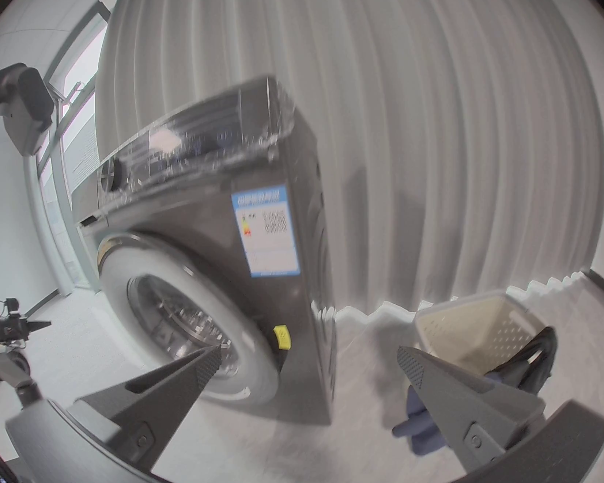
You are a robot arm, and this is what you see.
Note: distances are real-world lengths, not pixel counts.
Prompt: Measure how far the spot at (400,383) and the spot at (301,278) are from each other.
Response: Approximately 66.8 cm

Prompt: What's the distance to the spot at (169,252) from the camera position?
Response: Approximately 23.6 cm

Prompt: Distance from camera: which is greater, the spot at (400,383) or the spot at (301,278)?
Response: The spot at (400,383)

Prompt: Length of the straight line joining the spot at (169,252) and the spot at (371,396)?
Response: Approximately 74.2 cm

